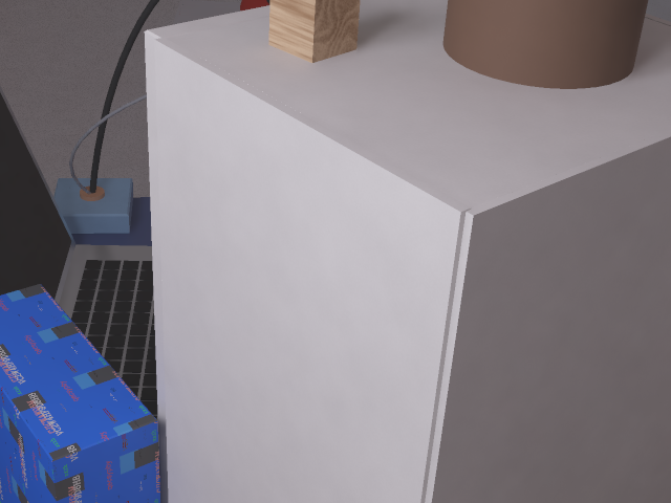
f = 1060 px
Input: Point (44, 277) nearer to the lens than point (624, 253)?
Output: no
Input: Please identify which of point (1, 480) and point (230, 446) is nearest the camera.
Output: point (230, 446)
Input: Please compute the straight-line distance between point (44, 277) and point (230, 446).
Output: 52.0 cm
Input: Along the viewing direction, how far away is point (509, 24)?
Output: 44.8 cm
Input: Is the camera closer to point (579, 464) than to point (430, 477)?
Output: no
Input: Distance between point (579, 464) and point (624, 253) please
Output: 11.9 cm
